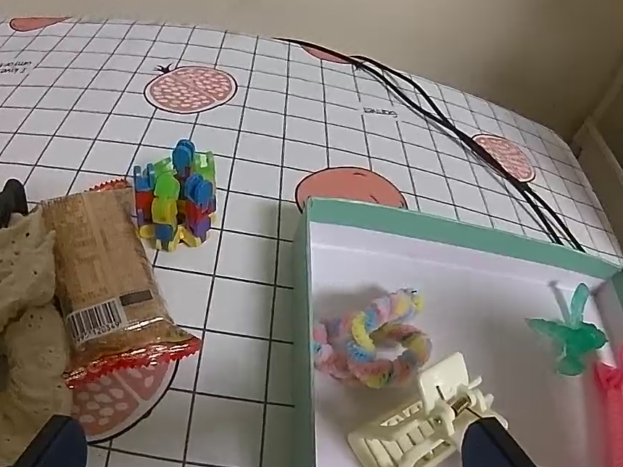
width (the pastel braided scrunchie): 3.0 cm
